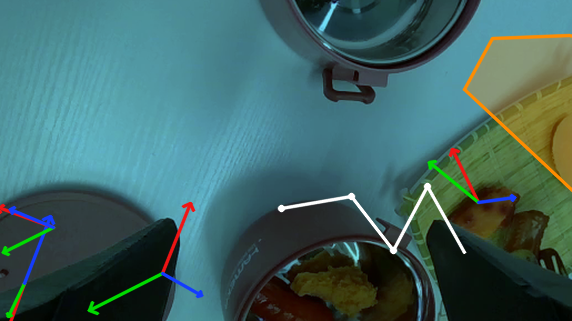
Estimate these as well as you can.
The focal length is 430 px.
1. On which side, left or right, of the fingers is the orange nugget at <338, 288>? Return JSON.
{"estimate": "right"}
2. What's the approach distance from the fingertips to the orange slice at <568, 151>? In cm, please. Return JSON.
{"estimate_cm": 20}
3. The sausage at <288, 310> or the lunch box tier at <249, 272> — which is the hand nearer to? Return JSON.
{"estimate": "lunch box tier"}
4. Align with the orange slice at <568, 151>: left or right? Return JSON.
{"estimate": "right"}
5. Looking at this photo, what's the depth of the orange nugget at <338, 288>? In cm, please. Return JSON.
{"estimate_cm": 35}
